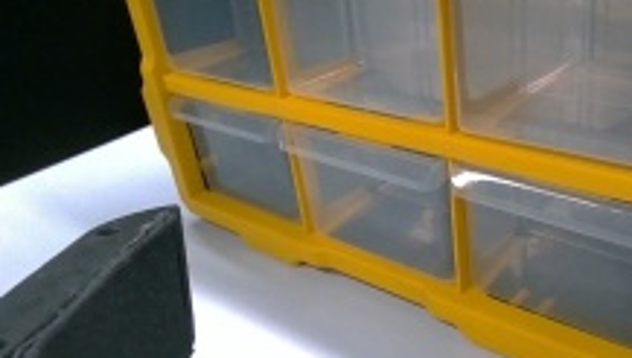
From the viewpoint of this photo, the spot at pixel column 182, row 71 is 0.453 m away.
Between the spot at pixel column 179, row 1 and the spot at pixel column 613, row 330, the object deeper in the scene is the spot at pixel column 179, row 1.
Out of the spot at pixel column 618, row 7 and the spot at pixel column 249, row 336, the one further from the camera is the spot at pixel column 249, row 336.
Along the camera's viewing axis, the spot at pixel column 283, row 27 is 0.360 m out.
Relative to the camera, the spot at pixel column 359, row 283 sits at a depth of 0.403 m.
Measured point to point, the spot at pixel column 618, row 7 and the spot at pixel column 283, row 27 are 0.193 m apart.
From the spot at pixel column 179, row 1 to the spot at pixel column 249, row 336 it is 0.213 m.
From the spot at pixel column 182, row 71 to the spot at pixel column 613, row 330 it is 0.321 m.
